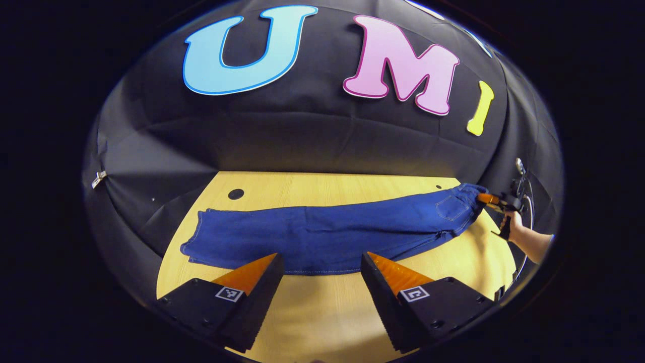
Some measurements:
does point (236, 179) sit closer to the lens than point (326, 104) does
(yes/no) no
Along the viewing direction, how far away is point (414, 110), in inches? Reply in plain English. The camera is 14.1 inches from point (414, 110).
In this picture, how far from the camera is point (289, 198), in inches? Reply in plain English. 18.5 inches, roughly.
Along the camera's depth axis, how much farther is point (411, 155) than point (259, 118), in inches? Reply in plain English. Point (411, 155) is 5.5 inches farther back.
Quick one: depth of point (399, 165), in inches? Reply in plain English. 21.4 inches or so.
